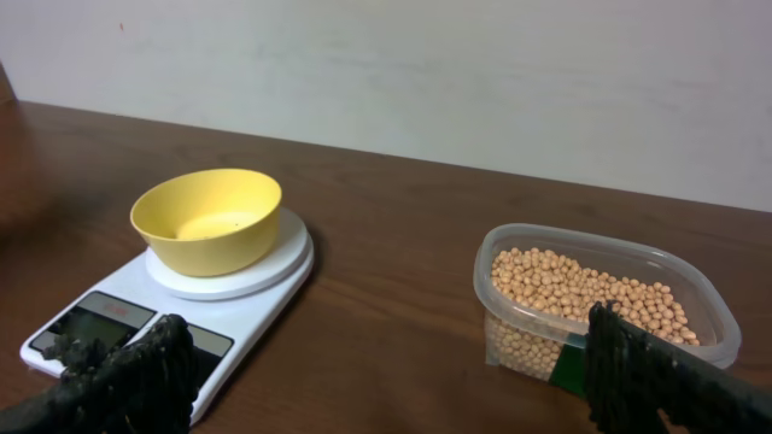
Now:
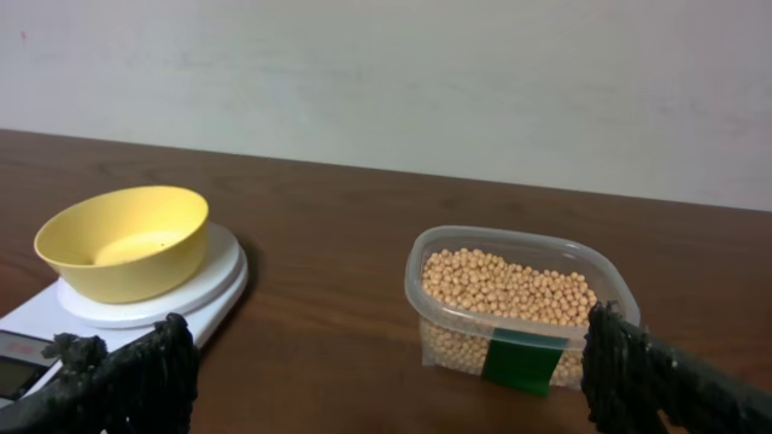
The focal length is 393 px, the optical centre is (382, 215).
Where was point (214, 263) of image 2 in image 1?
[283, 246]
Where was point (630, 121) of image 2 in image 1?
[731, 120]
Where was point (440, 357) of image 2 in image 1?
[506, 358]
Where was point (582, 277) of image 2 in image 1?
[666, 289]
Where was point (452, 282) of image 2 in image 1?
[523, 282]
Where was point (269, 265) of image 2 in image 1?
[333, 252]
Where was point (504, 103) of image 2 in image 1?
[583, 98]
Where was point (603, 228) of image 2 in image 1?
[690, 238]
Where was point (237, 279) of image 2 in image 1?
[303, 263]
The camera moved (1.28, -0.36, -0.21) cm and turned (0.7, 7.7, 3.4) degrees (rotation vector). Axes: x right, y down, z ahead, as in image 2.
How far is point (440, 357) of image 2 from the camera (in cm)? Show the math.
Match in image 1: (506, 358)
Lens distortion: small
Corrected for the turn = (506, 358) rotated by (-0.7, -7.7, -3.4) degrees = (458, 353)
Parallax in x = 458 - 440 = 18 px
Pixels from centre = 458 - 382 = 76 px
Depth = (focal length * move right - pixels from centre * move ahead) / parallax = (393 * 1.28 - 76 * (-0.21)) / 18 = (503.04 - (-15.96)) / 18 = 519 / 18 = 28.8 cm
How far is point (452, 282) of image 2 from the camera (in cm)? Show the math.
Match in image 1: (523, 282)
Lens distortion: small
Corrected for the turn = (523, 282) rotated by (-0.7, -7.7, -3.4) degrees = (470, 278)
Parallax in x = 470 - 452 = 18 px
Pixels from centre = 470 - 382 = 88 px
Depth = (focal length * move right - pixels from centre * move ahead) / parallax = (393 * 1.28 - 88 * (-0.21)) / 18 = (503.04 - (-18.48)) / 18 = 521.52 / 18 = 29.0 cm
